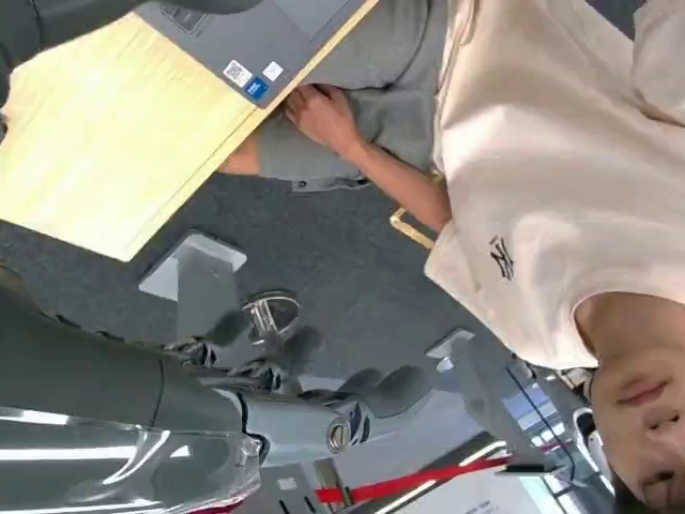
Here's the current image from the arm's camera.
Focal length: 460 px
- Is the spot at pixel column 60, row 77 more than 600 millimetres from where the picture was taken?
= No.
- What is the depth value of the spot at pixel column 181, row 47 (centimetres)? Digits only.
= 38.5
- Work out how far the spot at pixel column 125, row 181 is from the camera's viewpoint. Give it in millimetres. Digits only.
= 473
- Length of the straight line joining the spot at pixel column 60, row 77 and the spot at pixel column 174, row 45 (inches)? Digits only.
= 3.9
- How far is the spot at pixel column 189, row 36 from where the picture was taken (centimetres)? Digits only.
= 38.2
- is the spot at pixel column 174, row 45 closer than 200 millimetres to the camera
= No.
